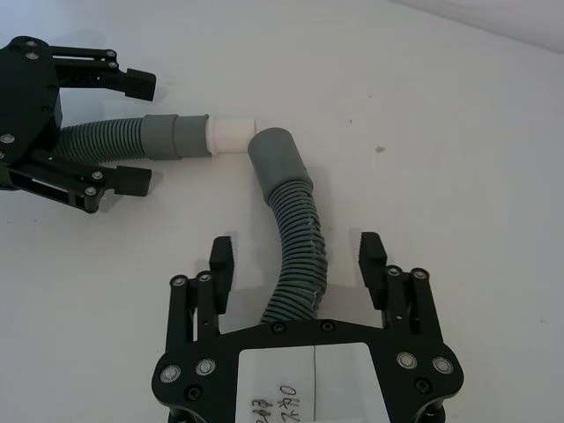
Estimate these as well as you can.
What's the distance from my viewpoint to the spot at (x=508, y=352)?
141 mm
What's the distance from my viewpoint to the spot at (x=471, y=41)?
226 mm
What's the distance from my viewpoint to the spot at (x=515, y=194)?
174 mm
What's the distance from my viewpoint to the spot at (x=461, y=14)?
242 mm
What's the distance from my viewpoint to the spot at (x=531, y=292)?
152 mm
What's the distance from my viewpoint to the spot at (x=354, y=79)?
214 mm
